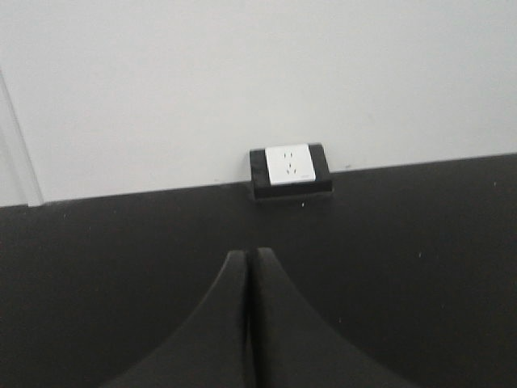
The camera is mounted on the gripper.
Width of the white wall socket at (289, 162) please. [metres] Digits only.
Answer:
0.087
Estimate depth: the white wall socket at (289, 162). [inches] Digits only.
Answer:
29.9
